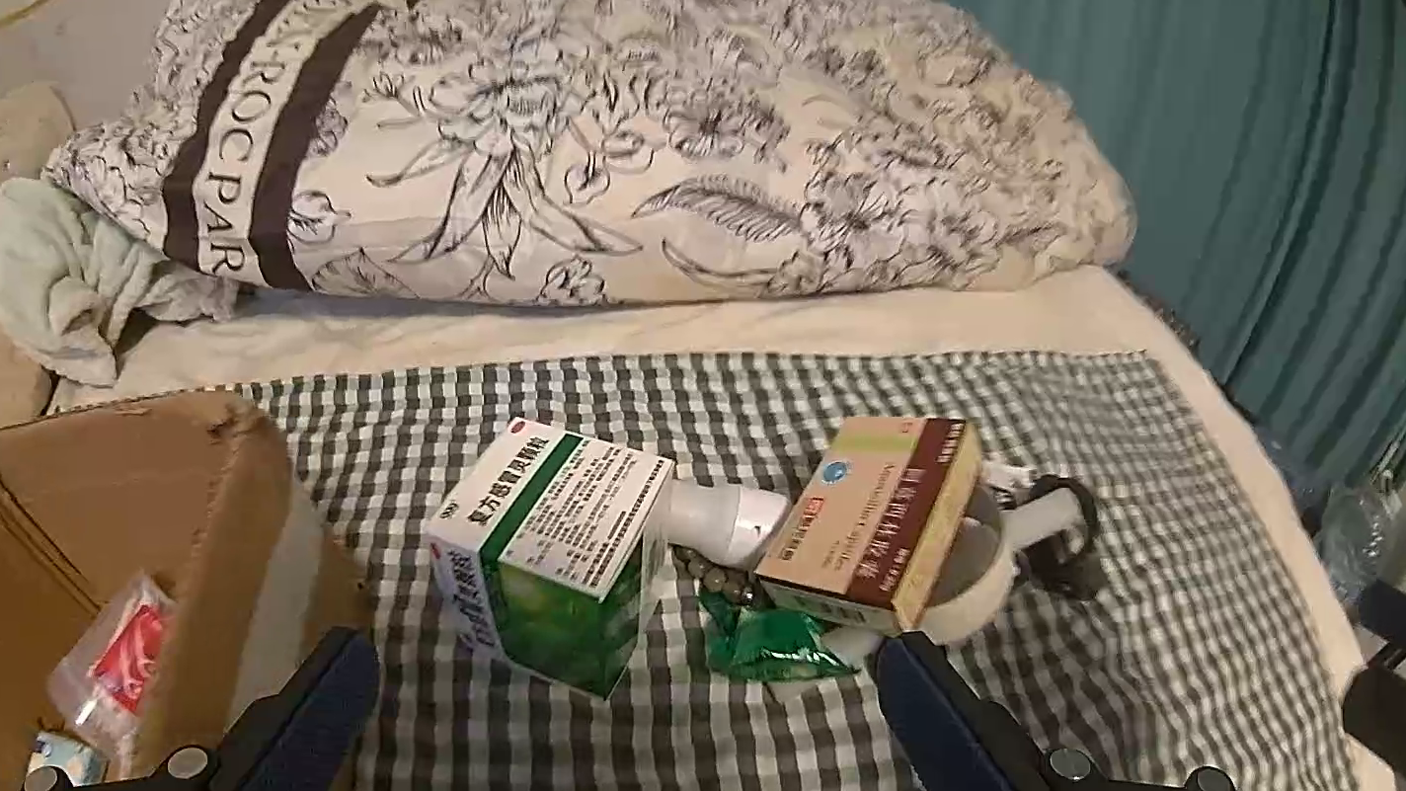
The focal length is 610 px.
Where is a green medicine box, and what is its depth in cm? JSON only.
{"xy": [548, 553], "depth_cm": 21.6}
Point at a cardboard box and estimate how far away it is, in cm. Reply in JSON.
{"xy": [860, 549], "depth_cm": 24.0}
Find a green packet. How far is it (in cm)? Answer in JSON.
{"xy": [745, 642], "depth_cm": 25.9}
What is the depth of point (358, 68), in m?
0.37
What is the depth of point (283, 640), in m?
0.18
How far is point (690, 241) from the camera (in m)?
0.44
